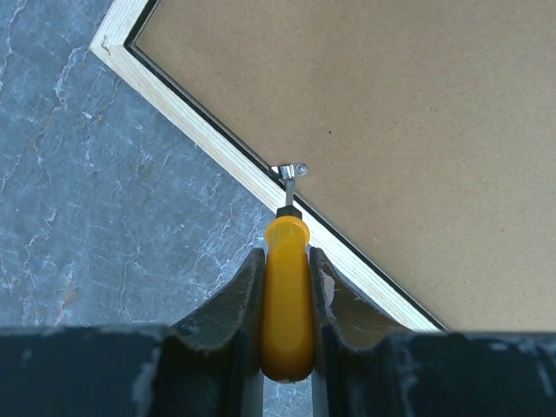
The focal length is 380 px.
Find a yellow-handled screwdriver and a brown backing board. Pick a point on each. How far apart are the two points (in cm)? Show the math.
Yellow-handled screwdriver: pixel (291, 238), depth ≈ 14.5 cm
Brown backing board: pixel (462, 110), depth ≈ 19.0 cm
Difference in the image plane ≈ 10.6 cm
Depth difference = 19.0 - 14.5 = 4.5 cm
Straight-line distance = √(difference in the image plane² + depth difference²) = √(10.6² + 4.5²) = 11.5 cm
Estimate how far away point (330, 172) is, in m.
0.214
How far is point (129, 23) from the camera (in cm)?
19.3
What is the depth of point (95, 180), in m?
0.255
